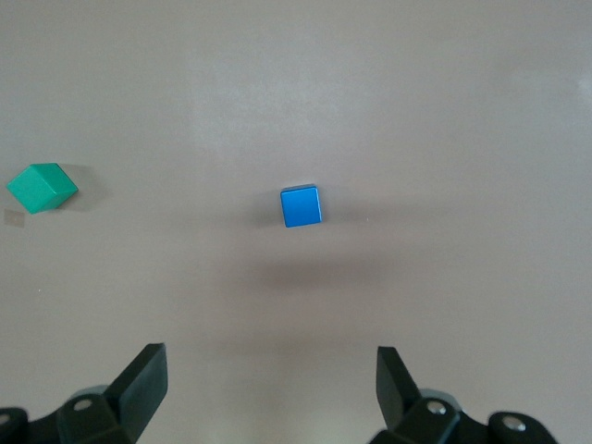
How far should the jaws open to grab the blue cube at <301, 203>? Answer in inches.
roughly 2.0 inches

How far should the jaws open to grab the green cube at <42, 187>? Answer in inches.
roughly 2.6 inches

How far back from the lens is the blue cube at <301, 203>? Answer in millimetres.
It's 478 millimetres away.

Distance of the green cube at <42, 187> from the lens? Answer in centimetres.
47.2 centimetres or so.

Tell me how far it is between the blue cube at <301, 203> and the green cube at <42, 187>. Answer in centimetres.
Around 34.6 centimetres, point to point.

